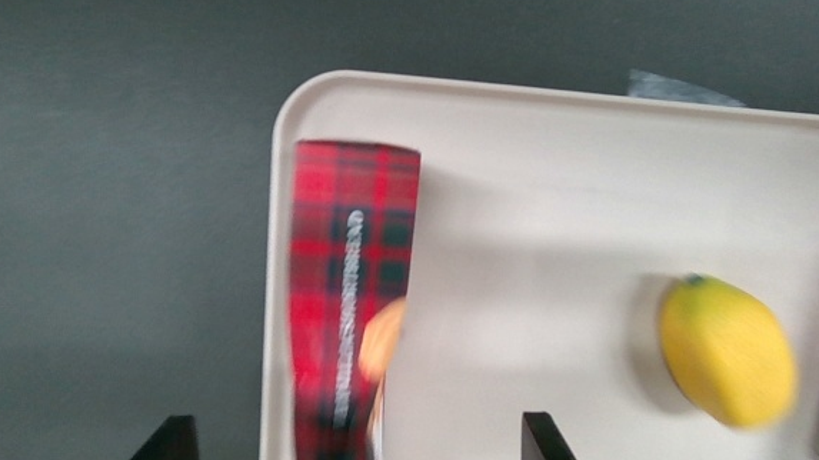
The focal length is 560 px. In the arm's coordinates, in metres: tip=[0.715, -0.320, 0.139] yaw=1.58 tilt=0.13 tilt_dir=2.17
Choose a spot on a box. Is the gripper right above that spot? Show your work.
Box: at (352, 335)
Spot straight below the gripper: (353, 389)
Error right in the image: about 0.000 m
Error up in the image: about 0.019 m
Image right, in the arm's axes = (cos(yaw), sin(yaw)) = (cos(1.58), sin(1.58)) = (-0.009, 1.000)
Image up, in the arm's axes = (-sin(yaw), cos(yaw)) = (-1.000, -0.009)
Move = error right * image right + error up * image up = 0.000 * (-0.009, 1.000) + 0.019 * (-1.000, -0.009) = (-0.019, 0.000) m
Target = tip + move = (0.715, -0.320) + (-0.019, 0.000) = (0.696, -0.320) m
Distance to move = sqrt((-0.019)^2 + 0.000^2) = 0.019 m
Lined up (within 0.02 m)? 0.019 < 0.02, so yes
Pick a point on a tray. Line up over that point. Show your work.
Tray: at (536, 235)
Spot straight below the gripper: (353, 389)
Error right in the image: about 0.102 m
Error up in the image: about 0.041 m
Image right, in the arm's axes = (cos(yaw), sin(yaw)) = (cos(1.58), sin(1.58)) = (-0.009, 1.000)
Image up, in the arm's axes = (-sin(yaw), cos(yaw)) = (-1.000, -0.009)
Move = error right * image right + error up * image up = 0.102 * (-0.009, 1.000) + 0.041 * (-1.000, -0.009) = (-0.042, 0.102) m
Target = tip + move = (0.715, -0.320) + (-0.042, 0.102) = (0.673, -0.218) m
Distance to move = sqrt((-0.042)^2 + 0.102^2) = 0.110 m
Lined up to begin with (within 0.02 m)? 0.110 >= 0.02, so no
